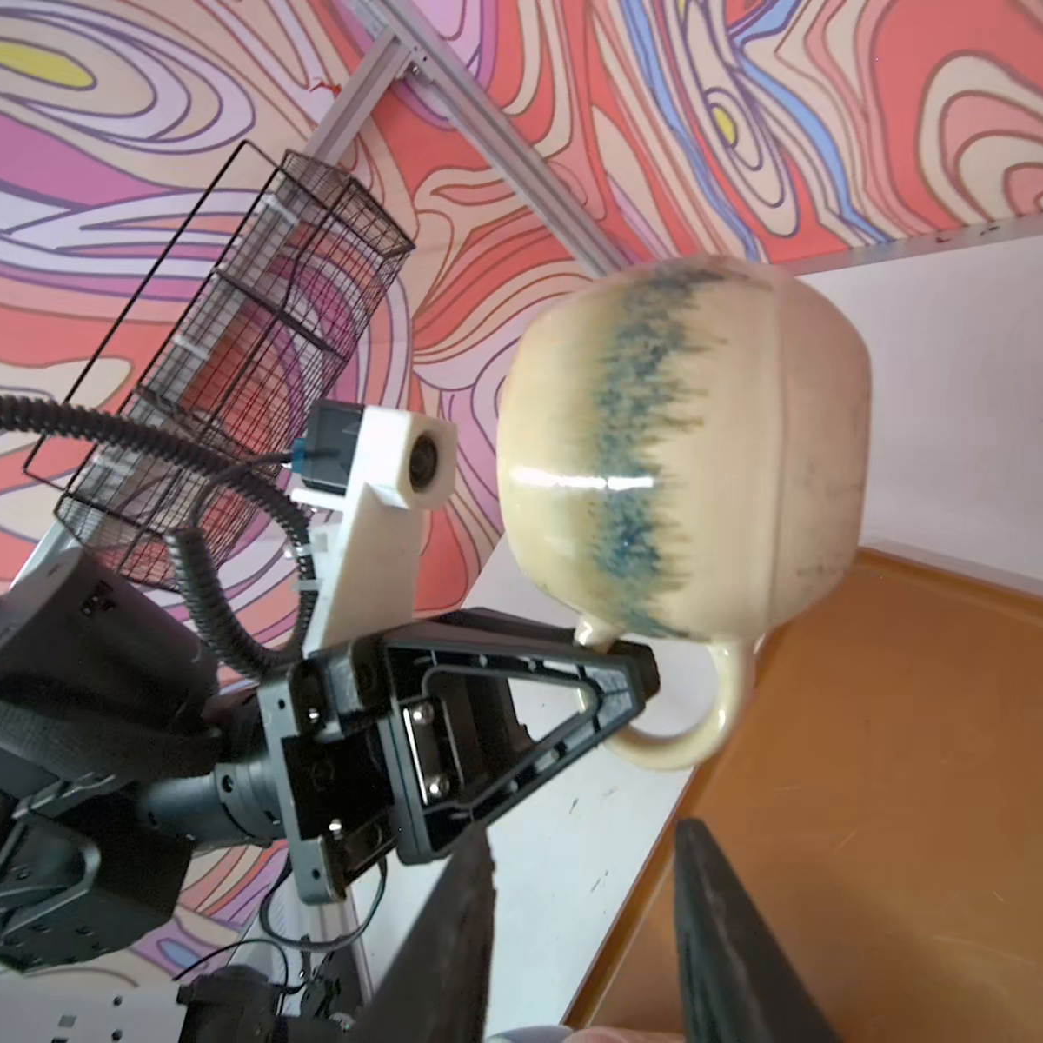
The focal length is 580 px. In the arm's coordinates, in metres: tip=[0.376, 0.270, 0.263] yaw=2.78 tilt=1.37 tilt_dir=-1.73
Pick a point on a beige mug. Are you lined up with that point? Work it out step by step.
Beige mug: pixel (690, 388)
Going straight down, the gripper lands at: (1013, 1035)
Gap right in the picture ≈ 0.044 m, after correcting for the viewing angle (in raw pixels, the point is left of the landing spot)
Gap up in the picture ≈ 0.074 m
Picture right, in the arm's axes = (cos(yaw), sin(yaw)) = (cos(2.78), sin(2.78)) = (-0.935, 0.354)
Picture up, in the arm's axes = (-sin(yaw), cos(yaw)) = (-0.354, -0.935)
Move = gap right × picture right + gap up × picture up = 0.044 × (-0.935, 0.354) + 0.074 × (-0.354, -0.935) = (-0.067, -0.054) m
Target = tip + move = (0.376, 0.270) + (-0.067, -0.054) = (0.309, 0.216) m
Distance to move = √((-0.067)² + (-0.054)²) = 0.086 m
Lined up (within 0.02 m)? 0.086 ≥ 0.02, so no
